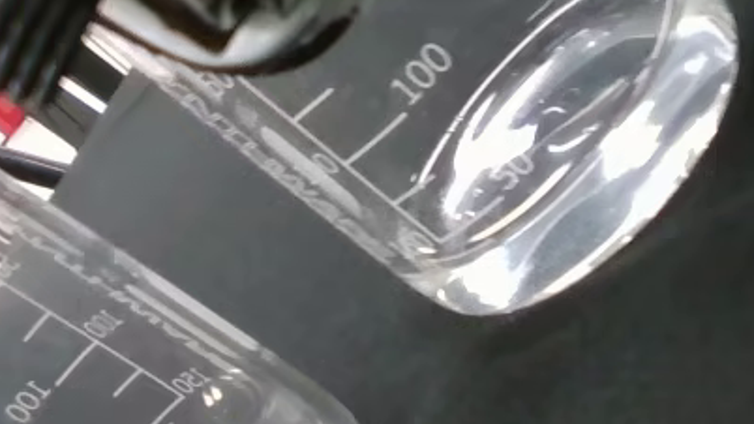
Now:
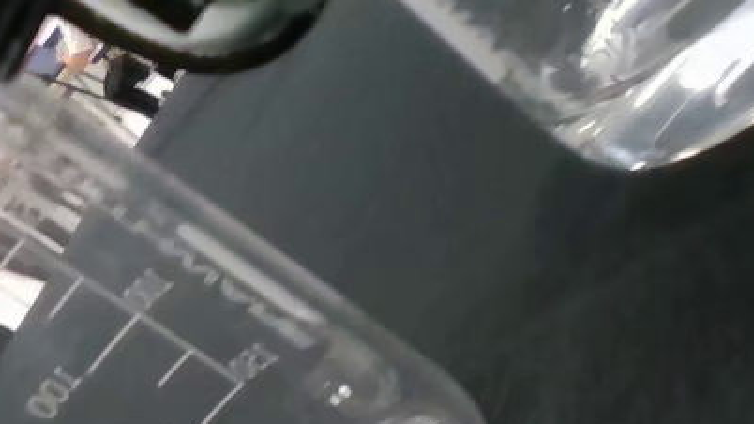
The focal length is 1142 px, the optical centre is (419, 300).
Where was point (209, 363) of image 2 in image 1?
[155, 379]
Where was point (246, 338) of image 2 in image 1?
[185, 364]
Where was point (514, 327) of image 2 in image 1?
[403, 361]
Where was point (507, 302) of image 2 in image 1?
[401, 338]
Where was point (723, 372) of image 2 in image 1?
out of view
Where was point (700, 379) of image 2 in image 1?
out of view
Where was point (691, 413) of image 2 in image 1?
out of view
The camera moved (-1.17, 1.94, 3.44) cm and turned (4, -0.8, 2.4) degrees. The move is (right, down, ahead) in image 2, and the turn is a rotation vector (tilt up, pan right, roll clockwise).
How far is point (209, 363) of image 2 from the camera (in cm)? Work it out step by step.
Same point in image 1: (155, 379)
Lens distortion: small
With the camera's turn undone = (155, 379) rotated by (-4, 0.8, -2.4) degrees = (175, 470)
Parallax in y = 470 - 363 = 107 px
Pixels from centre = 470 - 300 = 170 px
Depth = (focal length · move down - pixels from centre · move ahead) / parallax = (1142 · 1.94 - 170 · 3.44) / 107 = (2215.48 - 584.8) / 107 = 1630.68 / 107 = 15.2 cm
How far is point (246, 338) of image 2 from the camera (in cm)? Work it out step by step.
Same point in image 1: (185, 364)
Lens distortion: small
With the camera's turn undone = (185, 364) rotated by (-4, 0.8, -2.4) degrees = (205, 454)
Parallax in y = 454 - 338 = 116 px
Pixels from centre = 454 - 300 = 154 px
Depth = (focal length · move down - pixels from centre · move ahead) / parallax = (1142 · 1.94 - 154 · 3.44) / 116 = (2215.48 - 529.76) / 116 = 1685.72 / 116 = 14.5 cm
